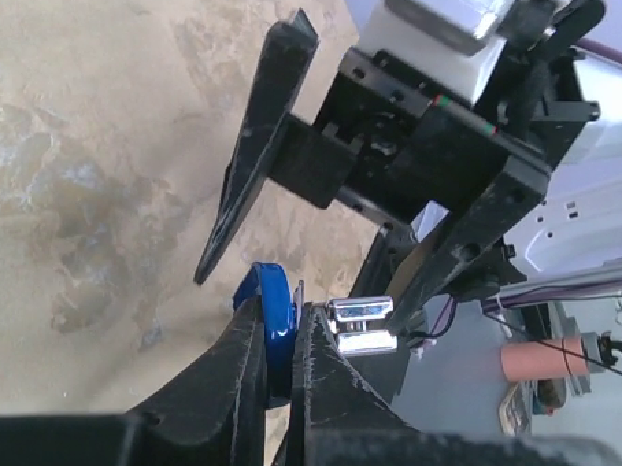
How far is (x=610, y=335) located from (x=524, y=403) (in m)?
0.656

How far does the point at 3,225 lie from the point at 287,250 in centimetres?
24.6

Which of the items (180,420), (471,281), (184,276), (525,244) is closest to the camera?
(180,420)

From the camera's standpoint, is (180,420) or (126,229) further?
(126,229)

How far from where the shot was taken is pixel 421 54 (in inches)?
8.63

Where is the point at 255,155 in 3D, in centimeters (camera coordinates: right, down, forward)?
(-2.5, -3.5, 24.0)

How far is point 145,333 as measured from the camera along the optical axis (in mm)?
319

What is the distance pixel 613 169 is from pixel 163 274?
645 mm

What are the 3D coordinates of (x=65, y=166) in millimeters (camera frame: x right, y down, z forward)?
(-137, -37, 296)

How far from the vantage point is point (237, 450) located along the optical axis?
6.9cm

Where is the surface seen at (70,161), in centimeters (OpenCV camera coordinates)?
(-13.6, -4.1, 30.0)

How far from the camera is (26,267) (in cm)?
26.5

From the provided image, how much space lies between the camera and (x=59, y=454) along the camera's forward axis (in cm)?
3.2

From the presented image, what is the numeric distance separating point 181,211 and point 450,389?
1.600ft

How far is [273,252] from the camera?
1.471 ft

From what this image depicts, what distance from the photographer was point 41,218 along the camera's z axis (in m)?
0.278

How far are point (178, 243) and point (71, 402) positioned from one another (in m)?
0.123

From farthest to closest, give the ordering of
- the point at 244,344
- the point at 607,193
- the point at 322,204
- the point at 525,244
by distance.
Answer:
the point at 525,244, the point at 607,193, the point at 322,204, the point at 244,344

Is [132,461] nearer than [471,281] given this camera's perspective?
Yes

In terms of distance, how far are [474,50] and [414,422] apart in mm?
484

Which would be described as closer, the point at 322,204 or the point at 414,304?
the point at 414,304

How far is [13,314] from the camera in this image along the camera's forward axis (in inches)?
10.02

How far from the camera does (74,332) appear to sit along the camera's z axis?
280 mm
